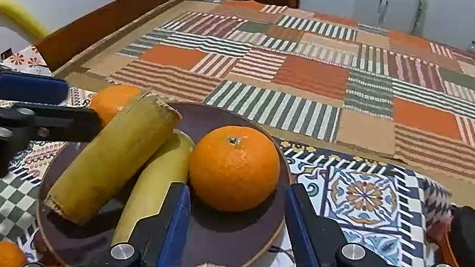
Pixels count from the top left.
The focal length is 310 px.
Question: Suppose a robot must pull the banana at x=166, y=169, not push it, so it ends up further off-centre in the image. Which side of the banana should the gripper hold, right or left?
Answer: left

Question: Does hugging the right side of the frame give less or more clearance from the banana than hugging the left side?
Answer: more

